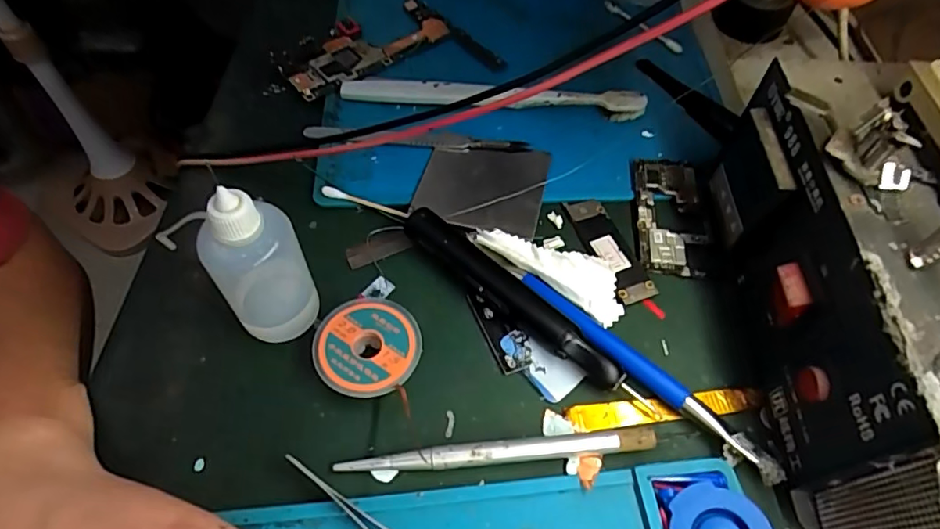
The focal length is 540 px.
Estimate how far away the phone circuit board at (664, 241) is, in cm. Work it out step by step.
Edge pixels: (671, 161), (676, 275)
True size parallel to the image plane ≈ 6.1 cm
Size in pixels = sqrt((676 - 671)^2 + (275 - 161)^2) = 114 px
Depth = focal length * true size / size in pixels = 540 * 6.1 / 114 = 28.9 cm
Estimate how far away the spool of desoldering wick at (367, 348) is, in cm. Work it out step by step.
Edge pixels: (311, 348), (422, 348)
True size parallel to the image plane ≈ 4.9 cm
Size in pixels = 422 - 311 = 111 px
Depth = focal length * true size / size in pixels = 540 * 4.9 / 111 = 23.8 cm
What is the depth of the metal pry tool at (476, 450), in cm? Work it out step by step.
Edge pixels: (332, 467), (656, 438)
True size parallel to the image plane ≈ 13.0 cm
Size in pixels = sqrt((656 - 332)^2 + (467 - 438)^2) = 325 px
Depth = focal length * true size / size in pixels = 540 * 13.0 / 325 = 21.6 cm
